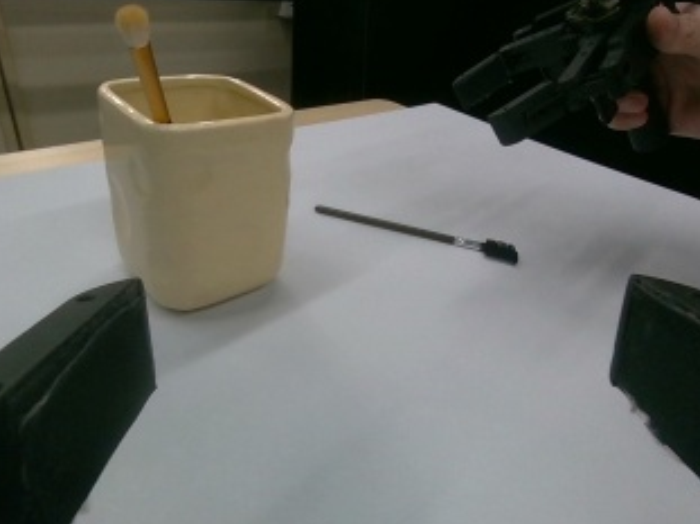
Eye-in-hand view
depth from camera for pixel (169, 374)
Around 23.6 centimeters.
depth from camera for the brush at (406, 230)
Around 38.4 centimeters.
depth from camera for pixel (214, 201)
Around 23.7 centimeters.
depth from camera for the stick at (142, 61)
Around 19.0 centimeters.
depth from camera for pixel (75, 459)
Around 6.7 centimeters.
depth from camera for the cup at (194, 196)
Around 22.9 centimeters.
